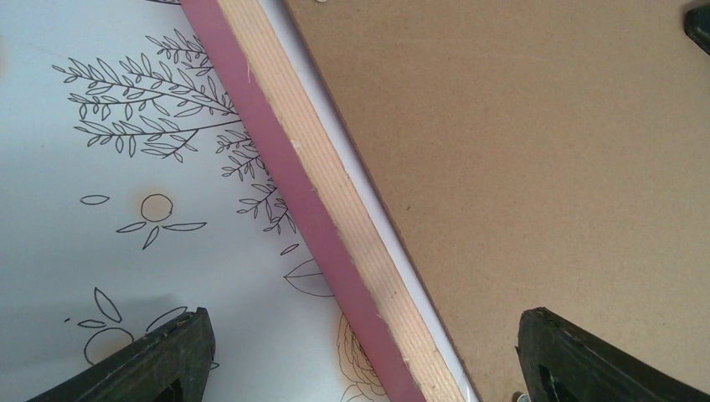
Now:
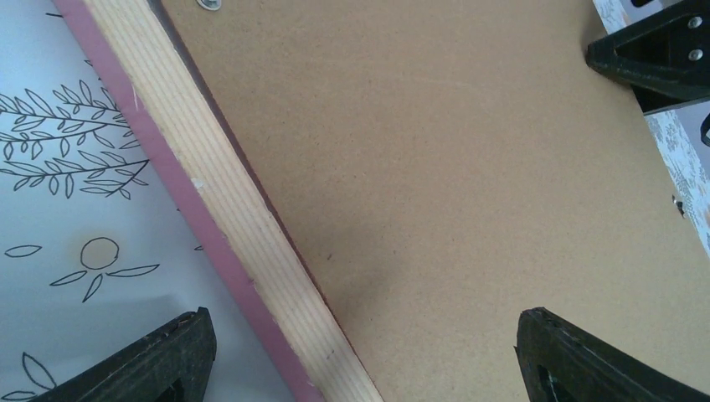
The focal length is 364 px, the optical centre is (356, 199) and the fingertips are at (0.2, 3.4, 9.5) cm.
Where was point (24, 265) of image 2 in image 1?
[96, 212]
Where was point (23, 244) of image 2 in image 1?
[95, 193]
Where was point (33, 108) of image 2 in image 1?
[103, 75]
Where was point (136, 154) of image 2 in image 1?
[187, 122]
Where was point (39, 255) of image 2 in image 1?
[108, 205]
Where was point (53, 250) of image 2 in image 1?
[118, 201]
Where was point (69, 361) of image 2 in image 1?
[133, 297]
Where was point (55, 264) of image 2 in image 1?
[120, 213]
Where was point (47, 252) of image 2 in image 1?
[114, 202]
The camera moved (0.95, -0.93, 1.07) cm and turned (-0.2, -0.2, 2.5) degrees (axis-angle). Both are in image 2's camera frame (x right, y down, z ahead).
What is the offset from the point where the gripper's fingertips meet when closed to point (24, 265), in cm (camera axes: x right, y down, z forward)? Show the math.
In image 1: (96, 212)
Lens distortion: small
With the camera's turn undone = (96, 212) rotated by (0.2, 0.2, -2.5) degrees = (99, 222)
Disparity in x = 99 - 24 = 75 px
Pixels from centre = 99 - 356 = -257 px
Depth = (focal length × move right - pixels from centre × move ahead) / disparity = (364 × 0.95 - (-257) × 1.07) / 75 = (345.8 - (-274.99)) / 75 = 620.79 / 75 = 8.3 cm
Right of the camera = (x - centre x) × depth / focal length = (24 - 356) × 8.3 / 364 = -7.6 cm
Down from the camera = (y - centre y) × depth / focal length = (265 - 199) × 8.3 / 364 = 1.5 cm
From the fingertips = (right, down, depth) - fingertips = (-7.6, 1.5, 8.3) - (0.2, 3.4, 9.5) = (-7.8, -1.9, -1.2) cm
Would closing now pinch that exact spot? no
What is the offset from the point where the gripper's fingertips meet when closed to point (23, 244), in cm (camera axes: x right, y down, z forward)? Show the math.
In image 1: (95, 193)
Lens distortion: small
With the camera's turn undone = (95, 193) rotated by (0.2, 0.2, -2.5) degrees = (97, 203)
Disparity in x = 97 - 23 = 74 px
Pixels from centre = 97 - 356 = -259 px
Depth = (focal length × move right - pixels from centre × move ahead) / disparity = (364 × 0.95 - (-259) × 1.07) / 74 = (345.8 - (-277.13)) / 74 = 622.93 / 74 = 8.4 cm
Right of the camera = (x - centre x) × depth / focal length = (23 - 356) × 8.4 / 364 = -7.7 cm
Down from the camera = (y - centre y) × depth / focal length = (244 - 199) × 8.4 / 364 = 1.0 cm
From the fingertips = (right, down, depth) - fingertips = (-7.7, 1.0, 8.4) - (0.2, 3.4, 9.5) = (-7.9, -2.4, -1.1) cm
Would closing now pinch that exact spot? no
